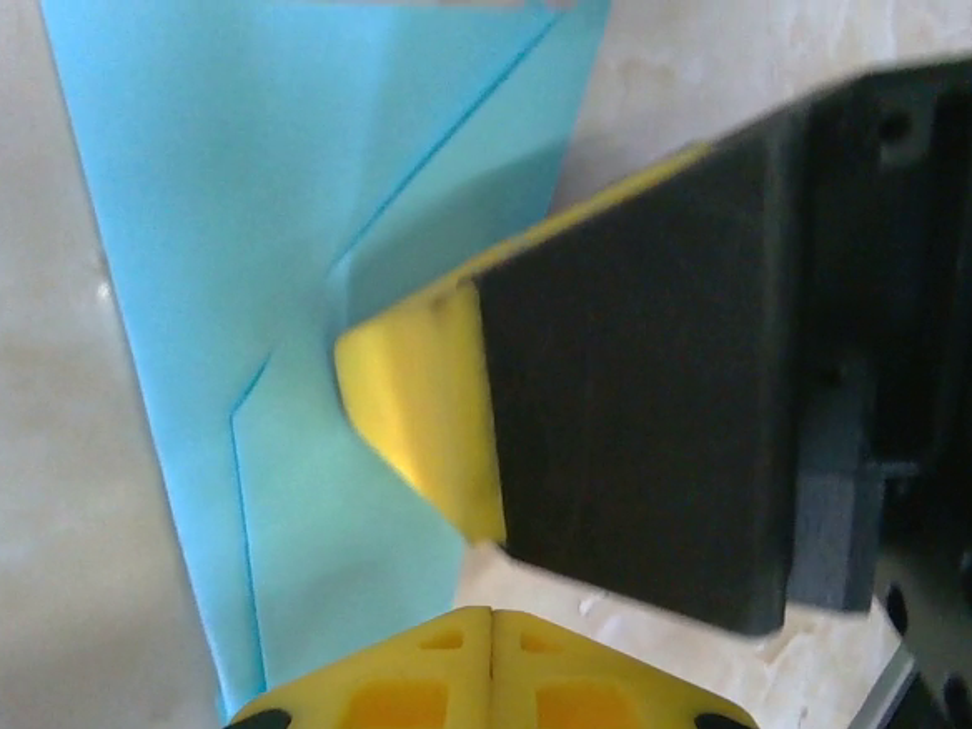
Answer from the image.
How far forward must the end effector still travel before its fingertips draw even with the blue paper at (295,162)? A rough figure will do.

4 centimetres.

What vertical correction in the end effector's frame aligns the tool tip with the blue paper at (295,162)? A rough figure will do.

Up 6 centimetres.

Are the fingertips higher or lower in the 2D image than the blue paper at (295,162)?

Lower.

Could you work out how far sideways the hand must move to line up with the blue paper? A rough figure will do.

Left 3 centimetres.

